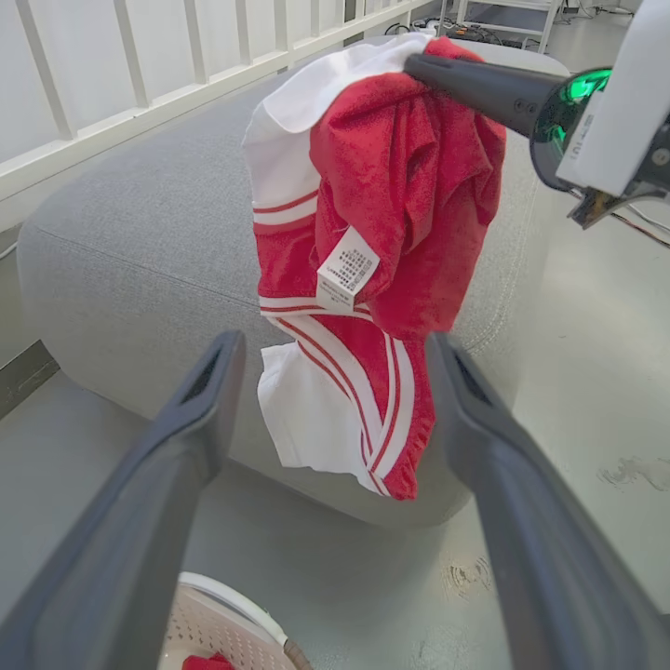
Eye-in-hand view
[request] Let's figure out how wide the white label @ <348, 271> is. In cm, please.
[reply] 2.3 cm
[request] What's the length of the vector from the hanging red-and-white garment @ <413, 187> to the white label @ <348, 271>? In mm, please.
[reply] 51 mm
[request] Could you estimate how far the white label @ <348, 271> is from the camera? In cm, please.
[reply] 22.1 cm
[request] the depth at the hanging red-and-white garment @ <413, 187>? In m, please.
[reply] 0.217 m
